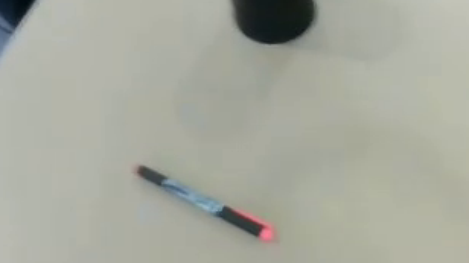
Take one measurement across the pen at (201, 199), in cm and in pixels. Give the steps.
Physical size ≈ 13.6 cm
Edge pixels: (137, 167), (273, 235)
Apparent size = √((273 - 137)² + (235 - 167)²) = 152 px
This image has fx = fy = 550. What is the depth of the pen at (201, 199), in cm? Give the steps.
Depth = focal length · physical size / apparent size = 550 · 13.6 / 152 = 49.2 cm
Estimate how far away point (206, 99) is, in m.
0.508
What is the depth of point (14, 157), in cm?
53.1
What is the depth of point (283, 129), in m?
0.481
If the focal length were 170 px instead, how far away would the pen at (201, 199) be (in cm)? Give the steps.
Depth = focal length · physical size / apparent size = 170 · 13.6 / 152 = 15.2 cm
